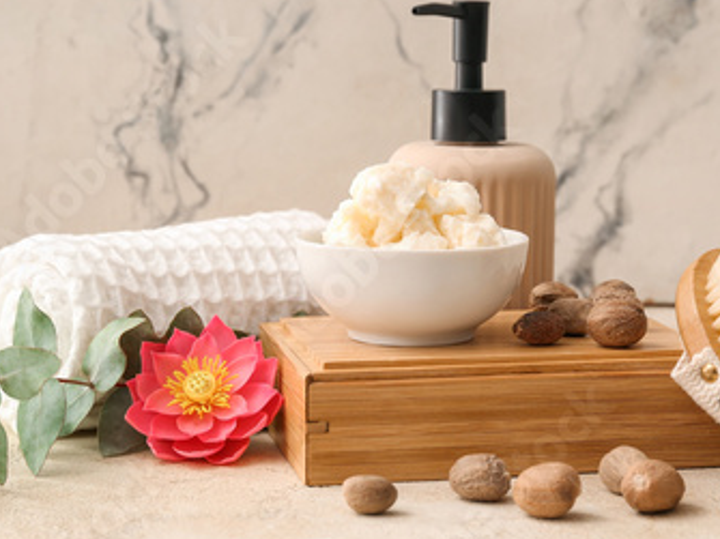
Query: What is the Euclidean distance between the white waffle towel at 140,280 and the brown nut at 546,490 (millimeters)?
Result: It comes to 256mm.
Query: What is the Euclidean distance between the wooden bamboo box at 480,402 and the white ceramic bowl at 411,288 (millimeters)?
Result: It comes to 61mm.
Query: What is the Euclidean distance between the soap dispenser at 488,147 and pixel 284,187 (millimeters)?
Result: It comes to 313mm.
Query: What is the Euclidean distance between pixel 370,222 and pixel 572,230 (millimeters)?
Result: It comes to 458mm.
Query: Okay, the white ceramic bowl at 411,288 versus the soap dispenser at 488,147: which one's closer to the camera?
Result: The white ceramic bowl, I think.
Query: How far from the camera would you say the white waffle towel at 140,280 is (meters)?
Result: 0.963m from the camera.
